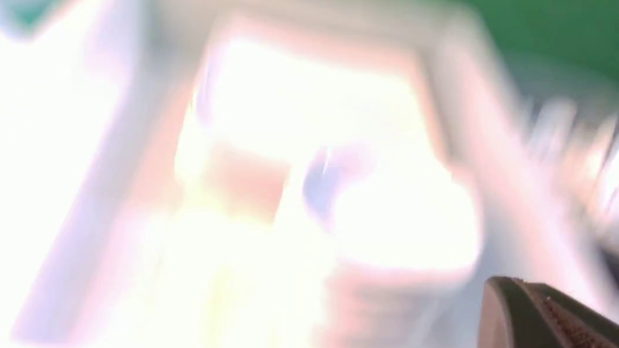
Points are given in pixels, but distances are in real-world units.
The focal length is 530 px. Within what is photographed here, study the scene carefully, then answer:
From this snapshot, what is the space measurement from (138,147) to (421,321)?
0.313 metres

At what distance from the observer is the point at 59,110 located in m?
0.385

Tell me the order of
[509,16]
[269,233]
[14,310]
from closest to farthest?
[14,310]
[269,233]
[509,16]

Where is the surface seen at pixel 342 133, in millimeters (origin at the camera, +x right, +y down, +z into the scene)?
(31, -39, 502)

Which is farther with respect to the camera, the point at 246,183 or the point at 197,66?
the point at 197,66

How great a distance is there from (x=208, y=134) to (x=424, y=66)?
0.309m

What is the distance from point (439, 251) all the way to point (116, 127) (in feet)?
1.110

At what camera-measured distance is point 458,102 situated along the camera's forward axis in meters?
0.549

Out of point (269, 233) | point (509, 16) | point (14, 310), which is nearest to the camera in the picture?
point (14, 310)

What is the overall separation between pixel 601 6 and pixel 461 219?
16.08 inches

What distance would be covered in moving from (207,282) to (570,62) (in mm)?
522

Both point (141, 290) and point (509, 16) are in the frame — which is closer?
point (141, 290)

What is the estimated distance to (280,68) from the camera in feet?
1.806

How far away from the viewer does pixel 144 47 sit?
58.7 cm

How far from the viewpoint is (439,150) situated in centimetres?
52.7

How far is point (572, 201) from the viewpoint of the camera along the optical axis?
1.710 feet

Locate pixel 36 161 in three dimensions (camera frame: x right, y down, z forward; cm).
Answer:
(-18.5, -0.9, 36.7)

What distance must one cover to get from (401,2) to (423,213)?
33.2 centimetres

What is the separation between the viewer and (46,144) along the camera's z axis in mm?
375

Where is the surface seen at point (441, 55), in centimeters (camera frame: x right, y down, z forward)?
(15.4, -13.8, 61.6)

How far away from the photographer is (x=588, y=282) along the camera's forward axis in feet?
1.097

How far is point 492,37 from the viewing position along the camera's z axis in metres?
0.635
